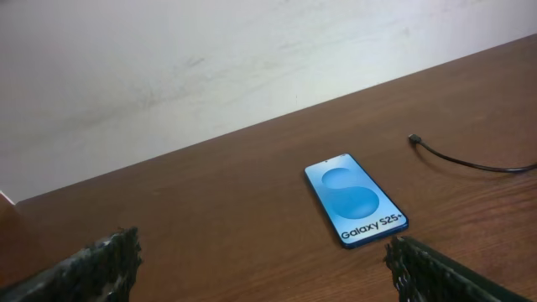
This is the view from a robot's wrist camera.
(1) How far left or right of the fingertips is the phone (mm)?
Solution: Right: 109 mm
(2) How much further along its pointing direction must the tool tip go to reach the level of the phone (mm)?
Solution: 171 mm
